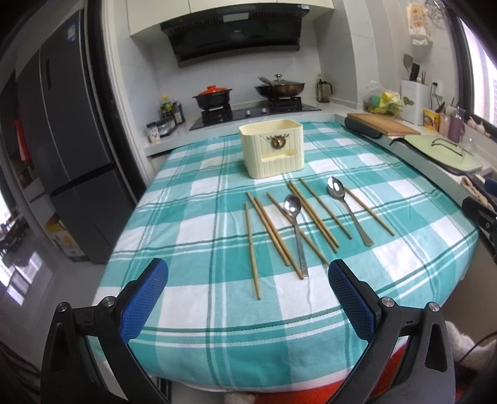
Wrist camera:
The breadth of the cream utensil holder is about 16.3 cm.
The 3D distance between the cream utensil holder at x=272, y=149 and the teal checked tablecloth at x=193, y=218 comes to 25.4 cm.
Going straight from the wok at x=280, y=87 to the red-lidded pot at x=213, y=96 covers 38.6 cm.
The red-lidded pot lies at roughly 97.1 cm from the camera.
